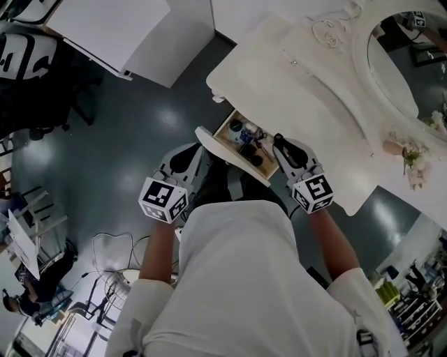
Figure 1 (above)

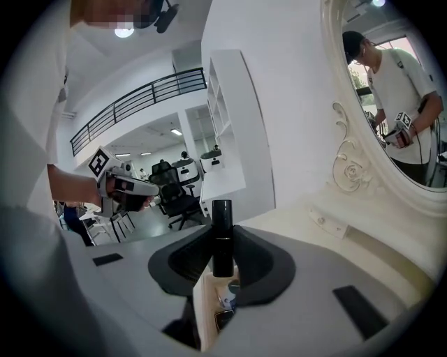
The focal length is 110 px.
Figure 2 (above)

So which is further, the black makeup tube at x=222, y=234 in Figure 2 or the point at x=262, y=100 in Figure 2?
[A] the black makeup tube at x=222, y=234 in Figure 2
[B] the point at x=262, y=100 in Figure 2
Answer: [B] the point at x=262, y=100 in Figure 2
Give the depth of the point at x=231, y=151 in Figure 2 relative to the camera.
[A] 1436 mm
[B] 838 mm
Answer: [A] 1436 mm
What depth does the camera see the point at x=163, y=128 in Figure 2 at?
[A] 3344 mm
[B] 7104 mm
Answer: [A] 3344 mm
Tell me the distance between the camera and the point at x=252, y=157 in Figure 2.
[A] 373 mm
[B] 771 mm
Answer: [B] 771 mm
